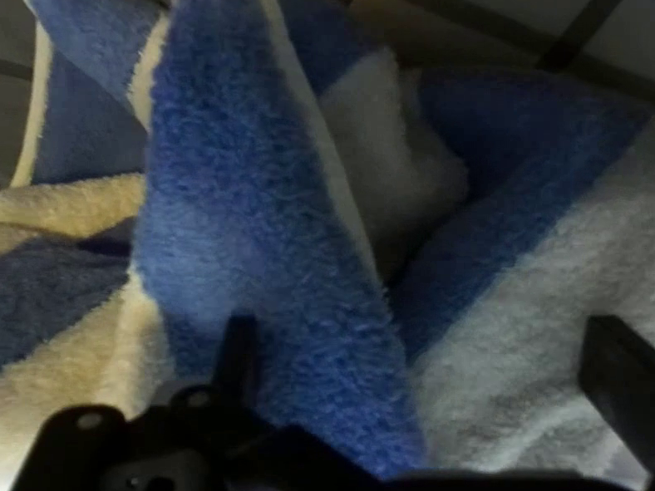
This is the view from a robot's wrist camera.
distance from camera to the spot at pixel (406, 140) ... 8 inches.
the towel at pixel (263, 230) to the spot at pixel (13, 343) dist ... 4 inches.
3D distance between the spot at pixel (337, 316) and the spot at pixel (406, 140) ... 3 inches.
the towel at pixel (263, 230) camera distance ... 6 inches.
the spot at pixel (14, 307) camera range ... 8 inches.
